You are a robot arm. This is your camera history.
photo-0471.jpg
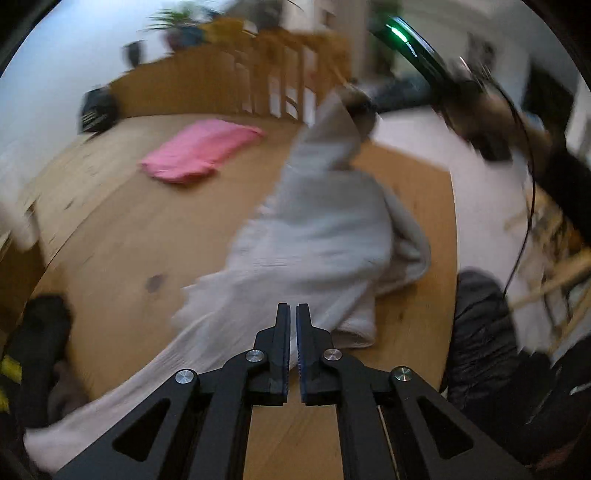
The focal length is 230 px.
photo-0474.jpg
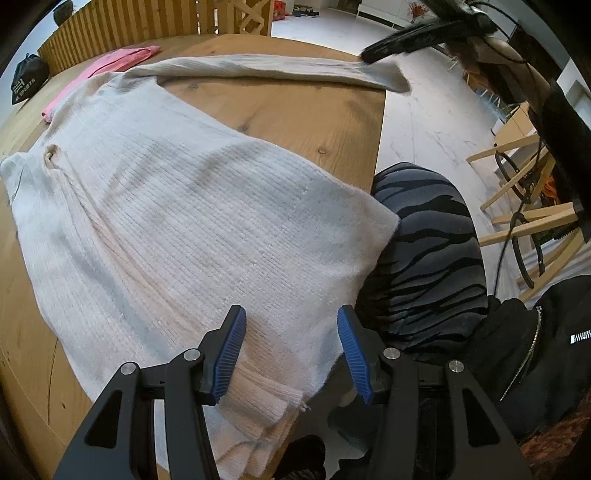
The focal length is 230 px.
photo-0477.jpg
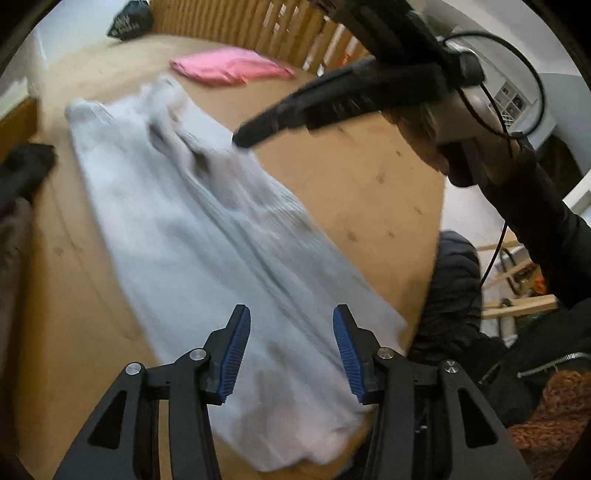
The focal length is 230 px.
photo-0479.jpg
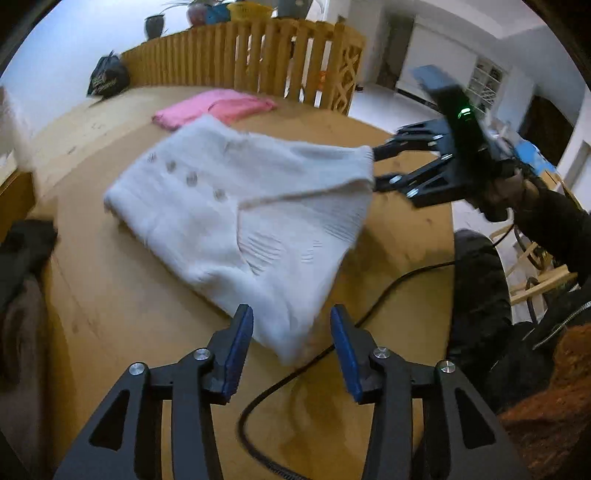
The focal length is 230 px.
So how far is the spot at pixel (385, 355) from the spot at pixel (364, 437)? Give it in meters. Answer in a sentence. From the spot at pixel (385, 355) to the spot at pixel (364, 437) it is 0.135 m.
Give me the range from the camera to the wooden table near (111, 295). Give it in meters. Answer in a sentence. The wooden table near (111, 295) lies at roughly 0.180 m from the camera.
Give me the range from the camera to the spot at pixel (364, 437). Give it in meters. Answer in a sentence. Relative to the camera, the spot at pixel (364, 437) sits at a depth of 0.135 m.
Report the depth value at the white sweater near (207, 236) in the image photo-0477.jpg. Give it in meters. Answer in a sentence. Judging by eye, the white sweater near (207, 236) in the image photo-0477.jpg is 0.167 m from the camera.
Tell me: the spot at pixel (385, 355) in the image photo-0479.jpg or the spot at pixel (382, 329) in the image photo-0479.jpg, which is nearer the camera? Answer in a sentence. Looking at the spot at pixel (385, 355) in the image photo-0479.jpg and the spot at pixel (382, 329) in the image photo-0479.jpg, what sits nearer the lens is the spot at pixel (385, 355) in the image photo-0479.jpg.
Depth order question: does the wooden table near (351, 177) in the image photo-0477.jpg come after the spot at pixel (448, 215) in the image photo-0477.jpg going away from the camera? no
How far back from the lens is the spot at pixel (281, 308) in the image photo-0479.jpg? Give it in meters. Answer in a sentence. The camera is separated from the spot at pixel (281, 308) in the image photo-0479.jpg by 0.151 m.
